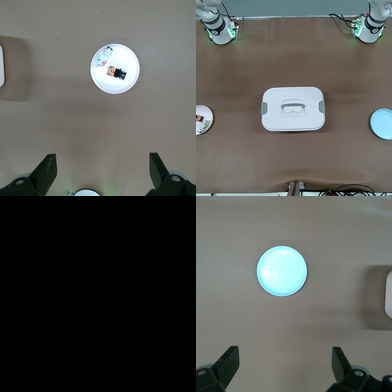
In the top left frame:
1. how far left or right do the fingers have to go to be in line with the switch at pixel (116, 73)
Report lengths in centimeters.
right: 2.8 centimeters
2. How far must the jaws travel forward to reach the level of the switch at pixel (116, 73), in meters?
about 0.435 meters
